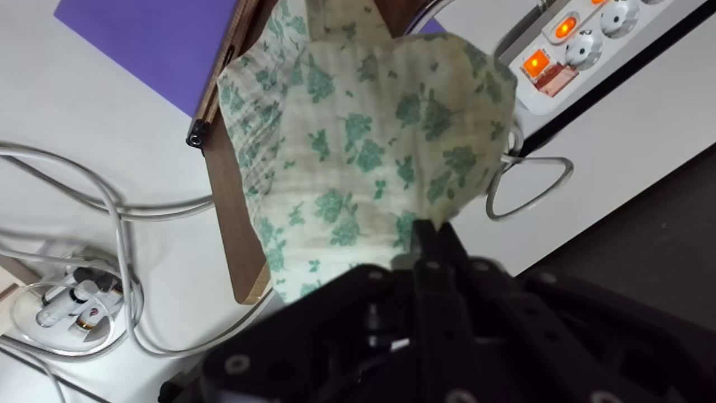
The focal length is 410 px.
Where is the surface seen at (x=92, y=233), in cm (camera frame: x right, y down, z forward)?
(-34.7, 3.9, 53.4)

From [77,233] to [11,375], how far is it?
0.979 ft

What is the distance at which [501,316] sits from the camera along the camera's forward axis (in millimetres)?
99

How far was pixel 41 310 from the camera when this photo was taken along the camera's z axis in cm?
51.1

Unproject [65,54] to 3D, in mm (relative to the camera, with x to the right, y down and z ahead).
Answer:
(-312, -158, 435)

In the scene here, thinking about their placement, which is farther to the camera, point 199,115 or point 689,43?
point 689,43

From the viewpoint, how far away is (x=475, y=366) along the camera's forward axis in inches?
3.02

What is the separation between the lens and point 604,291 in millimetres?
113

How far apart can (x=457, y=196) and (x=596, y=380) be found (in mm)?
98

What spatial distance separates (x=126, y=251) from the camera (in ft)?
1.802

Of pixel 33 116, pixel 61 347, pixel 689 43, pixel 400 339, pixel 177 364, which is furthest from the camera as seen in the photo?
pixel 177 364

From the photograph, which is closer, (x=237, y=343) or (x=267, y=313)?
(x=237, y=343)

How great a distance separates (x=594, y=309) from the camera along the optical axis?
107 millimetres

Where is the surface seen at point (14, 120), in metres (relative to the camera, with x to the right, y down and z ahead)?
(-0.388, -0.093, 0.461)

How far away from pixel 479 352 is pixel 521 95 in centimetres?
43.2

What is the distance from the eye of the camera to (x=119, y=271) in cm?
54.4

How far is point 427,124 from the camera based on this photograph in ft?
0.542

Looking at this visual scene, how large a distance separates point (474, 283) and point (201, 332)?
0.604 meters

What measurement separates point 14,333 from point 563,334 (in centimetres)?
74.8

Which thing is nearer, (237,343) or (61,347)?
(237,343)

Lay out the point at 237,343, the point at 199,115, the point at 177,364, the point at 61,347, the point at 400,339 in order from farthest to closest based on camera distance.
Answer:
the point at 177,364
the point at 61,347
the point at 199,115
the point at 400,339
the point at 237,343

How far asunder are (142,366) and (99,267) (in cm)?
20.8

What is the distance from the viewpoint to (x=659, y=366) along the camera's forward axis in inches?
3.81
